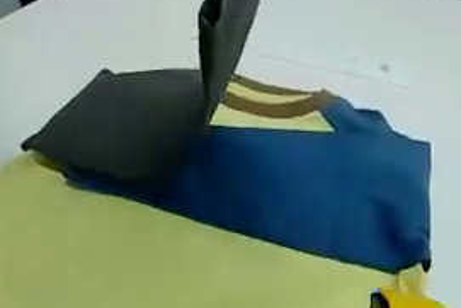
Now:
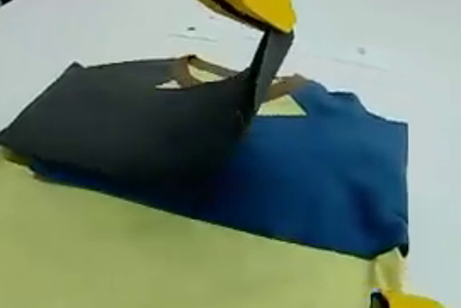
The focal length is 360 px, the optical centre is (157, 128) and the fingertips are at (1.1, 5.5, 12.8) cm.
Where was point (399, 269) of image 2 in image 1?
[422, 284]
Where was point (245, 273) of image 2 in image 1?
[271, 286]
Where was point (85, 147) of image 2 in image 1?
[118, 155]
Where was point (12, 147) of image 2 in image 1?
[45, 152]
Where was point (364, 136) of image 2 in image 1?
[390, 154]
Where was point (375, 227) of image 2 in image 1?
[398, 242]
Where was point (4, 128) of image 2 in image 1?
[35, 133]
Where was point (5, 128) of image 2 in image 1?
[37, 133]
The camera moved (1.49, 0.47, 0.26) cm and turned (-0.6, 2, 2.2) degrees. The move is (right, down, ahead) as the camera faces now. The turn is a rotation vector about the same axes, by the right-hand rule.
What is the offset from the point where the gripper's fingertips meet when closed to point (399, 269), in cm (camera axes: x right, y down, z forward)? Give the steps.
In image 1: (422, 284)
Lens distortion: too large to triangulate
Estimated depth ≈ 16.6 cm
Right of the camera ≈ 14.4 cm
Down from the camera ≈ 8.4 cm
From the fingertips = (right, down, depth) - fingertips = (14.4, 8.4, 16.6) - (1.1, 5.5, 12.8) = (13.3, 2.9, 3.8) cm
Between the fingers? no
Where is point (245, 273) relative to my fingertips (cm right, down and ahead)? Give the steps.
In image 1: (271, 286)
Lens distortion: too large to triangulate
Estimated depth ≈ 19.6 cm
Right of the camera ≈ 5.2 cm
Down from the camera ≈ 8.6 cm
From the fingertips = (right, down, depth) - fingertips = (5.2, 8.6, 19.6) - (1.1, 5.5, 12.8) = (4.1, 3.1, 6.8) cm
Between the fingers? no
